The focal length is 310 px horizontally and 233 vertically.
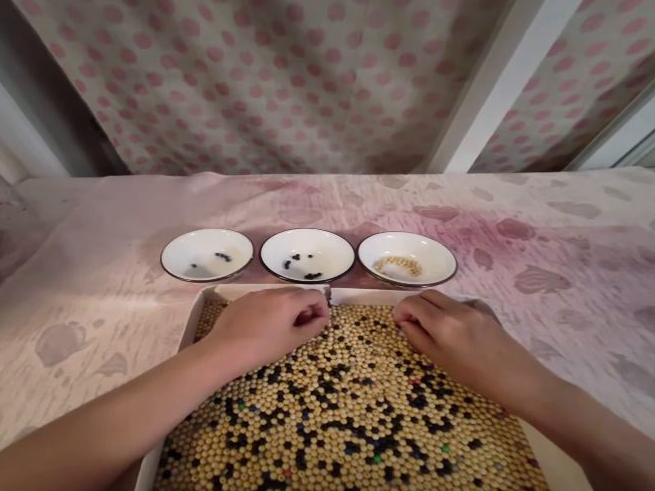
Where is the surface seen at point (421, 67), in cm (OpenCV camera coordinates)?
(14.3, -37.7, 58.3)

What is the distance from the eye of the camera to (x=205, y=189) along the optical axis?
0.54 metres

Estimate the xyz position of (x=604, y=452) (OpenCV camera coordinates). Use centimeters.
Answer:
(17.1, 17.3, 21.4)

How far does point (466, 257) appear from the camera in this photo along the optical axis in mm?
457

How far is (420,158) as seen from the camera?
771 mm

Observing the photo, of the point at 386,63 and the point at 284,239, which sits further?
the point at 386,63

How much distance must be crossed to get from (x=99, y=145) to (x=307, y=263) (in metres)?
0.58

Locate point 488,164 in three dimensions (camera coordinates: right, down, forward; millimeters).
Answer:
(345, -232, 798)

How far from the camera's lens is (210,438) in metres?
0.23

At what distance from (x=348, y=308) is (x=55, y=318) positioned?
0.34m

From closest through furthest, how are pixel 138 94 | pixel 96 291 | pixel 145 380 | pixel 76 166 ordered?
pixel 145 380, pixel 96 291, pixel 138 94, pixel 76 166

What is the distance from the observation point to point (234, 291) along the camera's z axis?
33.4cm

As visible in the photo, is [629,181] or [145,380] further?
[629,181]

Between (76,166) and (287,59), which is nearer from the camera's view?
(287,59)

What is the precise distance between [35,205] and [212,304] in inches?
16.63

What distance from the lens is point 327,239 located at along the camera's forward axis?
0.43 metres

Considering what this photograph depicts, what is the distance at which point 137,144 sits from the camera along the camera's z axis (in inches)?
25.68

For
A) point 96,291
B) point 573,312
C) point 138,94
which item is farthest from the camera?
point 138,94

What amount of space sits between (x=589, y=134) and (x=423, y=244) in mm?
596

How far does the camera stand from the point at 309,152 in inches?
27.11

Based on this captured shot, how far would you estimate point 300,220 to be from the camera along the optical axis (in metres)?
0.49

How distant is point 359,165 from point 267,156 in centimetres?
22.3

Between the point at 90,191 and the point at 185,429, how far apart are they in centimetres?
52.9
